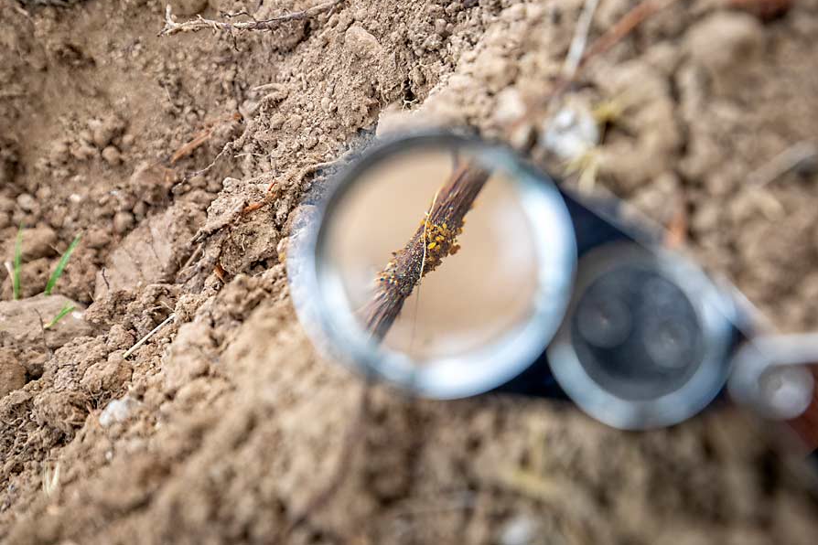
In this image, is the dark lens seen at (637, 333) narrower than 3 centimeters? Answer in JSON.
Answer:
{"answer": true}
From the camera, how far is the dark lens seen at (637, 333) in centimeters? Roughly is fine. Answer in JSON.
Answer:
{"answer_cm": 9}
